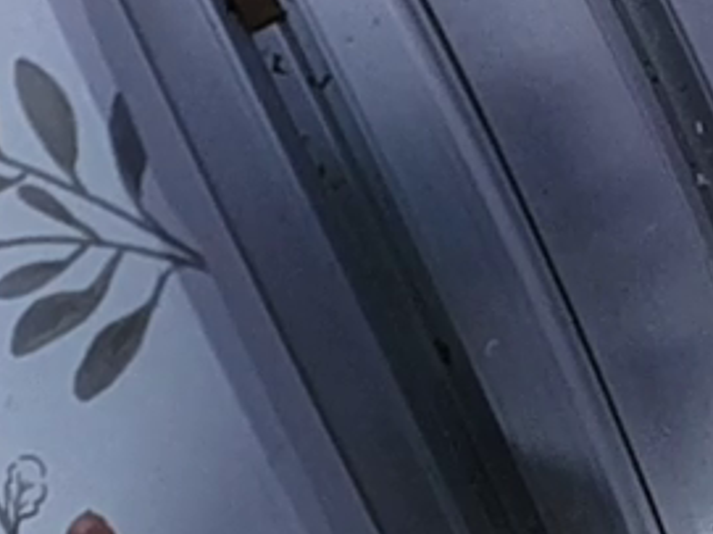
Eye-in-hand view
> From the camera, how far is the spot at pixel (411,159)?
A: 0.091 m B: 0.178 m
A
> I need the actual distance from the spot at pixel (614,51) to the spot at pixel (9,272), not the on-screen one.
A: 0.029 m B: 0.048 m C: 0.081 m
C
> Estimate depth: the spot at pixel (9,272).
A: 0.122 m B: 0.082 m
B
